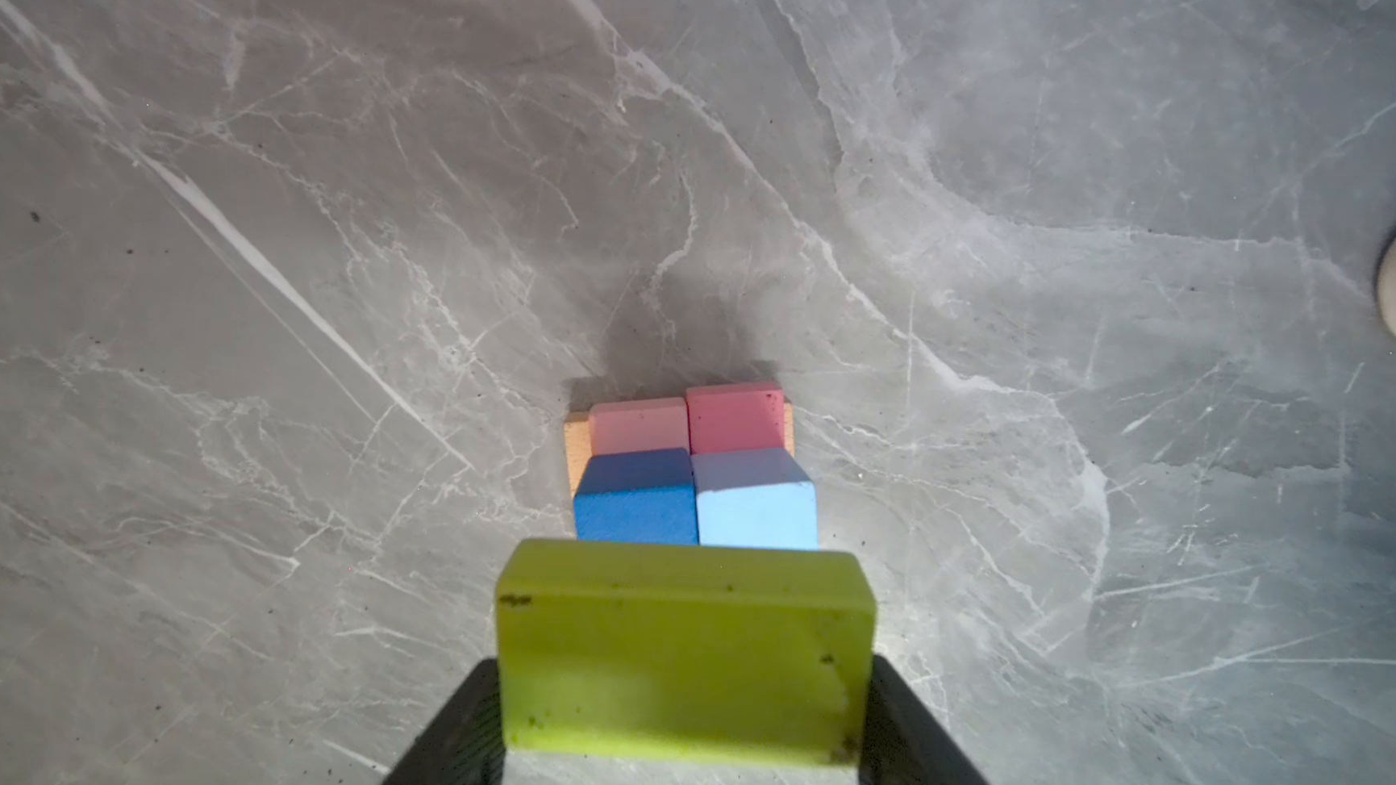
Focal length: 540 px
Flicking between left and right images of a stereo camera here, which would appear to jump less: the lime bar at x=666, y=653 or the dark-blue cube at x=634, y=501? the dark-blue cube
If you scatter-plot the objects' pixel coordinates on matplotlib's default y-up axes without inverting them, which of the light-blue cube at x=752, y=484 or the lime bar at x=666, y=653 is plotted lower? the light-blue cube
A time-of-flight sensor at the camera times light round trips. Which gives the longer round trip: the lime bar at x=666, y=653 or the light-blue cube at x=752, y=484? the light-blue cube
